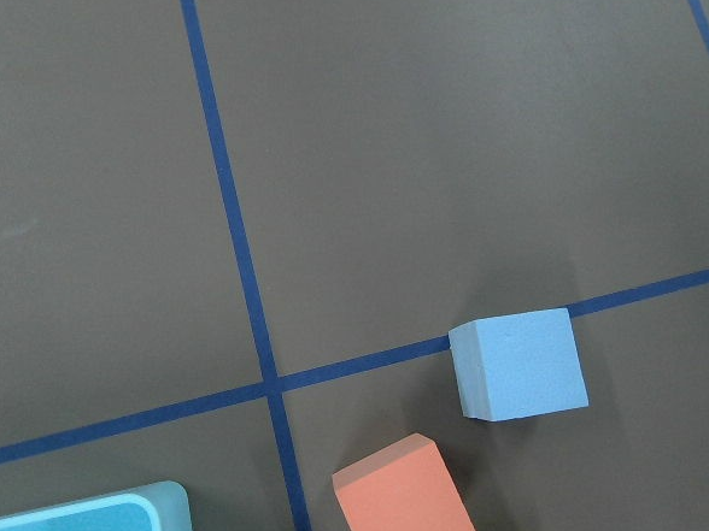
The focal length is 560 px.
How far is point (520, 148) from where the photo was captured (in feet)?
1.377

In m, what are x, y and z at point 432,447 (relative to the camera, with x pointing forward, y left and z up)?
(0.315, -0.044, -0.103)

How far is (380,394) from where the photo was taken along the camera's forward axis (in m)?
0.376

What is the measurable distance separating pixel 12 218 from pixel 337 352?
23.6 cm

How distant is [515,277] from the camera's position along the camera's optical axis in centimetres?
40.0

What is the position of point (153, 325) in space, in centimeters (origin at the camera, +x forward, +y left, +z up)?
(37.2, 13.3, -4.0)

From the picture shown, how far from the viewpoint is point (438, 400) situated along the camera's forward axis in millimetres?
378

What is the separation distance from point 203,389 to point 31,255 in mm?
145

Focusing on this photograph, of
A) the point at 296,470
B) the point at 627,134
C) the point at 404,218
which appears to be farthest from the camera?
the point at 627,134

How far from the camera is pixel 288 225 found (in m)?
0.393

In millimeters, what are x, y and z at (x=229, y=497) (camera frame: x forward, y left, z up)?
(355, 79, -148)

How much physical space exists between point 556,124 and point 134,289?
1.079ft

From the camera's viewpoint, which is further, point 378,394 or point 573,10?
point 573,10

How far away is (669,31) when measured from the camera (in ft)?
1.478

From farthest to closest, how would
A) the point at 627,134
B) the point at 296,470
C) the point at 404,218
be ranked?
the point at 627,134, the point at 404,218, the point at 296,470

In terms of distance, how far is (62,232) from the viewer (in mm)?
379

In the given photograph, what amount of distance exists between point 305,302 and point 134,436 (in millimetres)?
139

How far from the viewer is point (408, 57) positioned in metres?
0.427

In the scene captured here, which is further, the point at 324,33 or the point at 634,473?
the point at 324,33

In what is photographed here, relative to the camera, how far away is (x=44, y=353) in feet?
1.190

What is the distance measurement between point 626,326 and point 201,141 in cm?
33.1

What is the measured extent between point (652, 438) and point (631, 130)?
9.05 inches

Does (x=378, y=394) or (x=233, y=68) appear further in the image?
(x=233, y=68)
